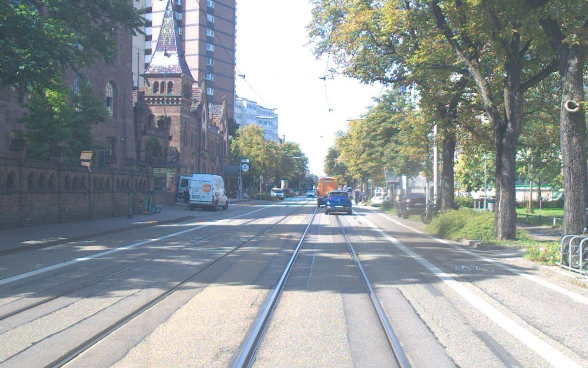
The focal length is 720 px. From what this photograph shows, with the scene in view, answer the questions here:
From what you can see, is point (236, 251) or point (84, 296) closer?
point (84, 296)

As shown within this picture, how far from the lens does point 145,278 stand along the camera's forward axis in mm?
12187

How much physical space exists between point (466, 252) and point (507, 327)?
34.0 ft

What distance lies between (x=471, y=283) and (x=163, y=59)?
208 ft

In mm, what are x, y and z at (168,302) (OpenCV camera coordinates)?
(-1644, 1493, 9538)

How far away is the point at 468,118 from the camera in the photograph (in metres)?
31.4

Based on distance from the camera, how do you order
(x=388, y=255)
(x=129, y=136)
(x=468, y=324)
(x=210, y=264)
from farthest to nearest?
1. (x=129, y=136)
2. (x=388, y=255)
3. (x=210, y=264)
4. (x=468, y=324)

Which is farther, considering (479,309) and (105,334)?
(479,309)

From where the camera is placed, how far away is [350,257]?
642 inches

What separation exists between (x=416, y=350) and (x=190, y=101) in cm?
6910

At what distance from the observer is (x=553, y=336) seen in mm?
7668

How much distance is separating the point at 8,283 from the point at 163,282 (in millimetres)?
2471

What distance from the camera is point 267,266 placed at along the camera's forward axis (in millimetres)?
14351

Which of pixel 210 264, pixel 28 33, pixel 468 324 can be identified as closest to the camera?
pixel 468 324

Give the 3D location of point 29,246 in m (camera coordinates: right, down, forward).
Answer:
(-6.88, 1.55, 19.09)

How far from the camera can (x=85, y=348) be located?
23.1 ft

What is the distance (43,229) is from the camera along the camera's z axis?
25038 millimetres

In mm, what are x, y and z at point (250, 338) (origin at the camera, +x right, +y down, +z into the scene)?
(-443, 1504, 7372)

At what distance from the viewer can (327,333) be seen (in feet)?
24.8

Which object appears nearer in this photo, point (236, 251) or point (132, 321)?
point (132, 321)

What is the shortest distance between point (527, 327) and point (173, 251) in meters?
11.1

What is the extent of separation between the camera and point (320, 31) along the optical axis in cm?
3286

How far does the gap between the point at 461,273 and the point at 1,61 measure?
17.0 meters
